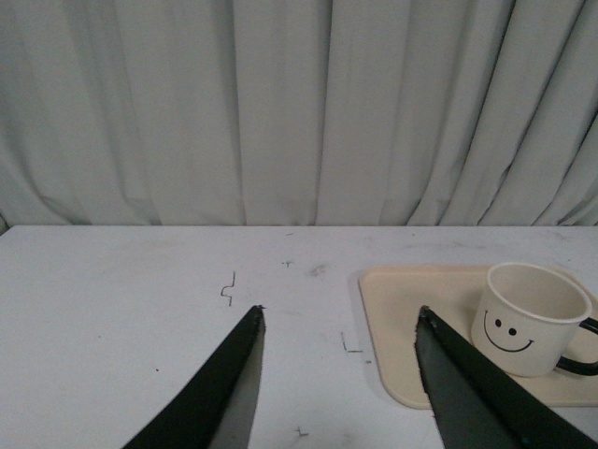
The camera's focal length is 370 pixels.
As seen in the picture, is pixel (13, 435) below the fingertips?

yes

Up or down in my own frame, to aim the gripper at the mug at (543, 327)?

down

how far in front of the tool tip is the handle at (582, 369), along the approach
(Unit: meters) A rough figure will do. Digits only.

0.17

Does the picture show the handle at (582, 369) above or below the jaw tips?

below

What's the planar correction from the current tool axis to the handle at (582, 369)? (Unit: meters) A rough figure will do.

0.27 to the right / 0.23 down

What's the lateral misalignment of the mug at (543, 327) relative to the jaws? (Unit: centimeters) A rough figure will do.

21 to the right

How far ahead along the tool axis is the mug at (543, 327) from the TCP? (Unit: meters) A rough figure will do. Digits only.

0.17

